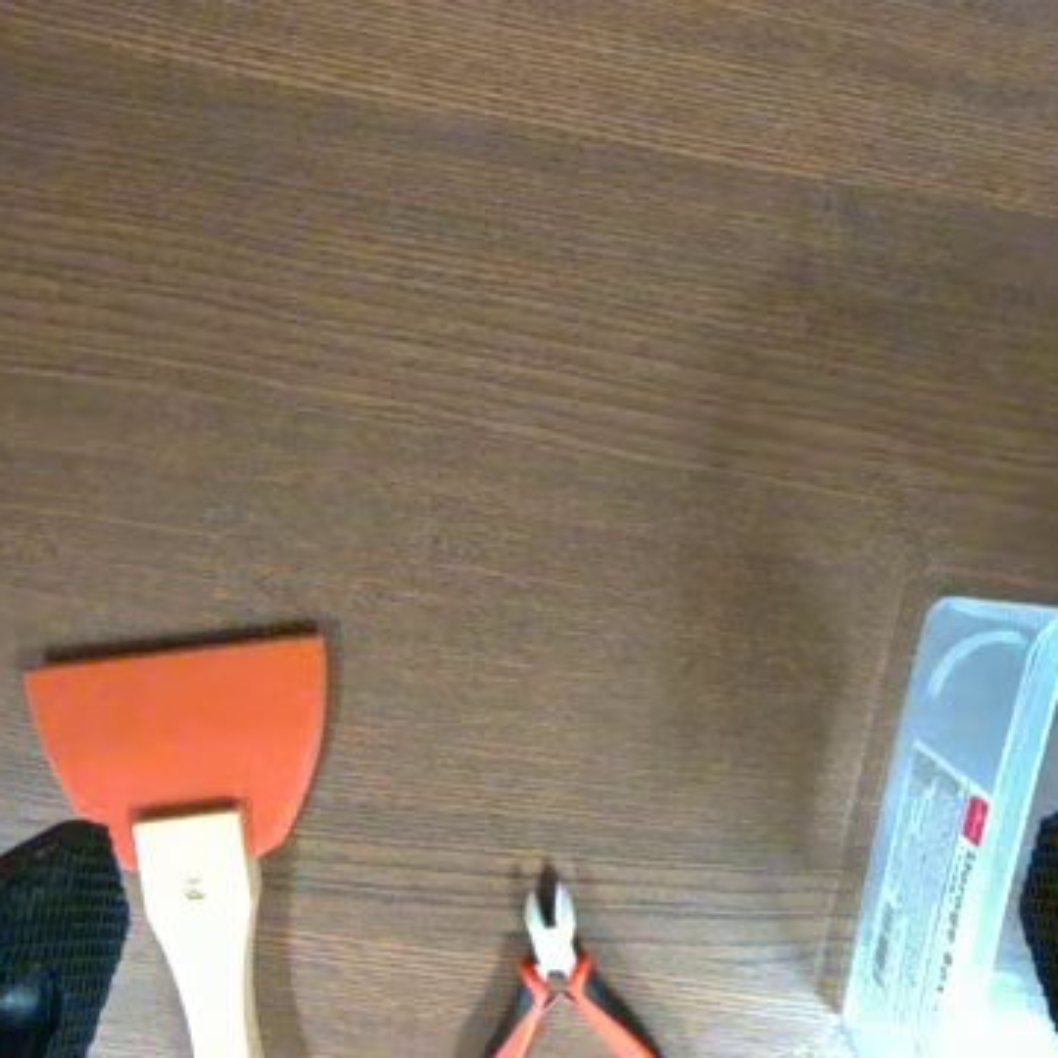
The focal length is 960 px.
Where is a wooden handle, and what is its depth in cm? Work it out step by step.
Pixel: (198, 865)
Endpoints: (162, 944), (255, 930)
Apparent size = √((255 − 162)² + (944 − 930)²) = 94 px
Actual size ≈ 3.0 cm
Depth = focal length × actual size / apparent size = 960 × 3.0 / 94 = 30.6 cm
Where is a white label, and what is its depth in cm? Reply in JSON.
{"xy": [941, 806], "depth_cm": 28.3}
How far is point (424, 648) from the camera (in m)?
0.326
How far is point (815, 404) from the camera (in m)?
0.329
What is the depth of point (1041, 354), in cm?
33.2
